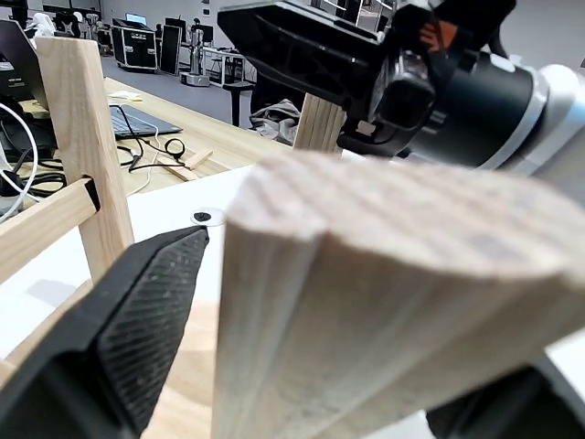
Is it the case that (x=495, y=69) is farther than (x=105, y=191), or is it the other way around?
(x=105, y=191)

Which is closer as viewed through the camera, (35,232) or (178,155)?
(35,232)

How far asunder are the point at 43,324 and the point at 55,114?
0.677 feet

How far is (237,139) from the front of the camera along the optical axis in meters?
0.852

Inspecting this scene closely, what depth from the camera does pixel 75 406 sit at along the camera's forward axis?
0.047 m

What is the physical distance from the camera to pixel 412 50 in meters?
0.104

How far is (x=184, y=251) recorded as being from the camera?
0.078m

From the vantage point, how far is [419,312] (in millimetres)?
40

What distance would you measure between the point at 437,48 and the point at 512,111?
0.138ft

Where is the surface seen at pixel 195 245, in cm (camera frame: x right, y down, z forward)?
(-2.9, 0.6, 8.5)

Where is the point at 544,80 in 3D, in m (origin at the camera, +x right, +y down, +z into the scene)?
(0.106, -0.061, 0.114)

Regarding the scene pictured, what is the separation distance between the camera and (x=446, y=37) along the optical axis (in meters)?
0.101

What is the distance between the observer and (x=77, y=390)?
0.047 metres

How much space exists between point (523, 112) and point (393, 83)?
0.061 m

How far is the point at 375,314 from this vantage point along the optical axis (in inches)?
1.61

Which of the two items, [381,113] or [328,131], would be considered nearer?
[381,113]

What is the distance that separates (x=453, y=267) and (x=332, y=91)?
108 mm

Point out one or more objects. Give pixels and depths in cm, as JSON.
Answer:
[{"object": "short leg", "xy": [384, 302], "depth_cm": 4.0}]
